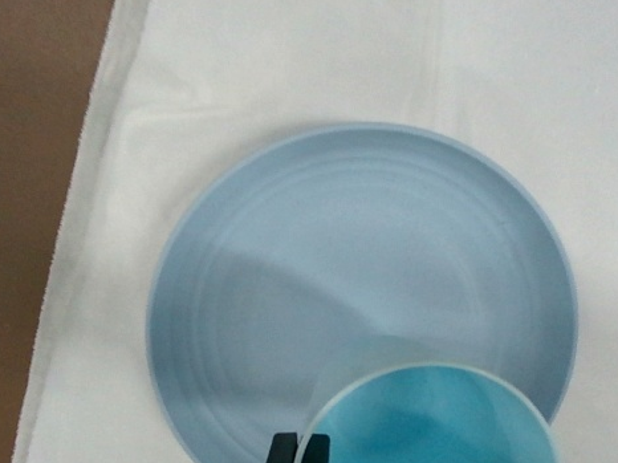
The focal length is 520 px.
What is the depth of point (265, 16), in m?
0.220
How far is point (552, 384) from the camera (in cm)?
26.0
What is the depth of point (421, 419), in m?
0.219
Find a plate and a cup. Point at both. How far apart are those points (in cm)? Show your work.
Plate: at (352, 231), depth ~ 24.0 cm
Cup: at (426, 429), depth ~ 21.5 cm
Offset across the image ~ 9.1 cm
Depth offset = 24.0 - 21.5 = 2.5 cm
Total distance = sqrt(offset across the image**2 + depth offset**2) = sqrt(9.1**2 + 2.5**2) = 9.4 cm
